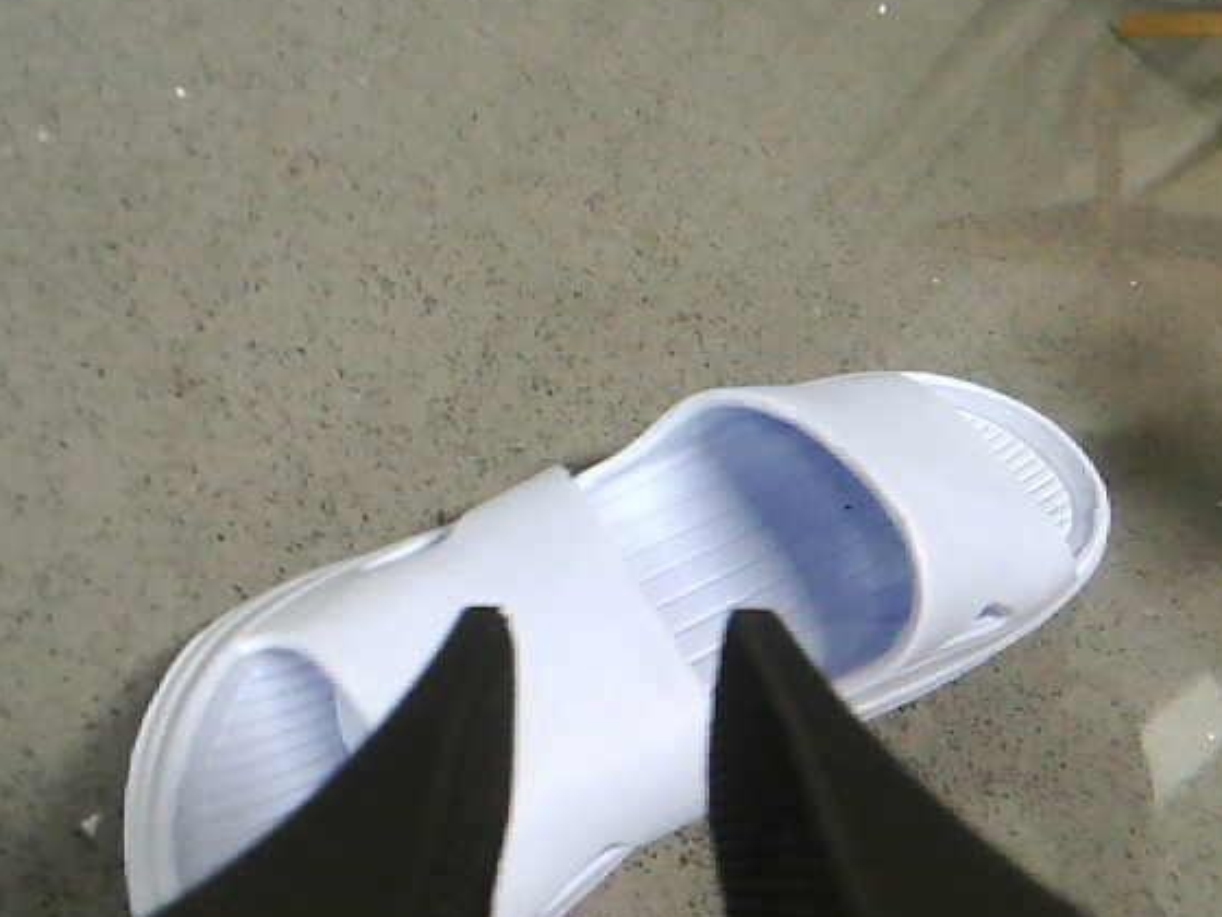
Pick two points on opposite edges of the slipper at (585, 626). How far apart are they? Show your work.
Actual size ≈ 9.2 cm
Endpoints: (520, 485), (677, 827)
Size in pixels = √((677 - 520)² + (827 - 485)²) = 376 px
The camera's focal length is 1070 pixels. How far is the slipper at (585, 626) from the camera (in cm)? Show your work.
Depth = focal length × actual size / size in pixels = 1070 × 9.2 / 376 = 26.2 cm
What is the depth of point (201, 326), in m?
0.323
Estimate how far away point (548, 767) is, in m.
0.237
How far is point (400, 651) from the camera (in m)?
0.240
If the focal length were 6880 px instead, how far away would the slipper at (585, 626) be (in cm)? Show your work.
Depth = focal length × actual size / size in pixels = 6880 × 9.2 / 376 = 168.3 cm
